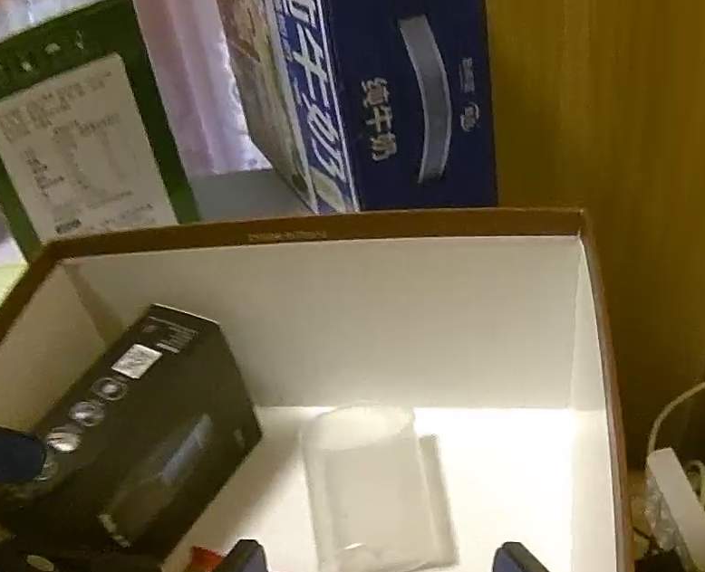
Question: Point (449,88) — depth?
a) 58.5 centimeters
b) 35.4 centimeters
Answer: b) 35.4 centimeters

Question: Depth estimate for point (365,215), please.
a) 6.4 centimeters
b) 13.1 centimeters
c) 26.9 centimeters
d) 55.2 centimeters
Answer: c) 26.9 centimeters

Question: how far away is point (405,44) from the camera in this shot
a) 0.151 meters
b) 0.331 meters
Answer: b) 0.331 meters

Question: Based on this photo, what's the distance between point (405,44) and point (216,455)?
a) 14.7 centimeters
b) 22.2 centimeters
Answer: b) 22.2 centimeters

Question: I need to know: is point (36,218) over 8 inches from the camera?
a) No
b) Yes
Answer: b) Yes

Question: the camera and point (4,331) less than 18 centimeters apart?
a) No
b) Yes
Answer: a) No

